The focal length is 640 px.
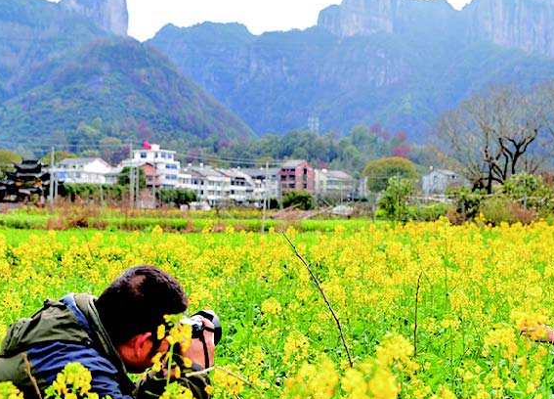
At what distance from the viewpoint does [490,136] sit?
132 feet

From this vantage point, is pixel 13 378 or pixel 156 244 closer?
pixel 13 378

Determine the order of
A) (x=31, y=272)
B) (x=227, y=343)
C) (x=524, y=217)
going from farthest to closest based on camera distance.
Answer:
(x=524, y=217) → (x=31, y=272) → (x=227, y=343)

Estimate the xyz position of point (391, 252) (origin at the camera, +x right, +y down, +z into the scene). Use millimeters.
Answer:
(1433, 668, 7842)

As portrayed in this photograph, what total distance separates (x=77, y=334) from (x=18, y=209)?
28.8 m

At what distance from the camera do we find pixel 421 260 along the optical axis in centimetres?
671

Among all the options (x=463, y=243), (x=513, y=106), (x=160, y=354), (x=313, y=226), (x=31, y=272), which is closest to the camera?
(x=160, y=354)

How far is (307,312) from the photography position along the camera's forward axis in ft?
16.2

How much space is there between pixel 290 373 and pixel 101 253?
248 inches

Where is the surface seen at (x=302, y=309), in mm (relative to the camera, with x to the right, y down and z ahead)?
(195, 831, 4782)

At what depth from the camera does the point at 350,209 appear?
3613 cm

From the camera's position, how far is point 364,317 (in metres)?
4.87

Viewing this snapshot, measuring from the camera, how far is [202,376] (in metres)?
2.03

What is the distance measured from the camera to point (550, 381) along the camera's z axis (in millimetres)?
3498

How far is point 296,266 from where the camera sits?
7008mm

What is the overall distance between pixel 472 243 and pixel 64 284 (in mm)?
5796

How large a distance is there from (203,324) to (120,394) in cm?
38

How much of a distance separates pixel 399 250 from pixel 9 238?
8.25 m

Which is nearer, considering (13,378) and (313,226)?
(13,378)

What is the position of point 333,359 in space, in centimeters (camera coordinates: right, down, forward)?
(38, 107, 420)

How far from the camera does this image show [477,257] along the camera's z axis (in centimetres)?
737

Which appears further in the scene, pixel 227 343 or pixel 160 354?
pixel 227 343

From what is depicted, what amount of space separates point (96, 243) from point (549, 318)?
25.3ft
